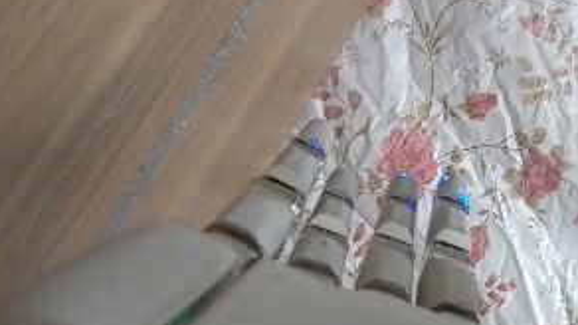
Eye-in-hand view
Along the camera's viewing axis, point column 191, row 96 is 12.0 inches out.
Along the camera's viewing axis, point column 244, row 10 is 12.0 inches out.
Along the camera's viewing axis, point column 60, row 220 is 10.3 inches out.
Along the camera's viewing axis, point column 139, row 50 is 9.5 inches out.
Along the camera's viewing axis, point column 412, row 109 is 21.8 inches out.
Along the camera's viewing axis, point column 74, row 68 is 8.4 inches out.
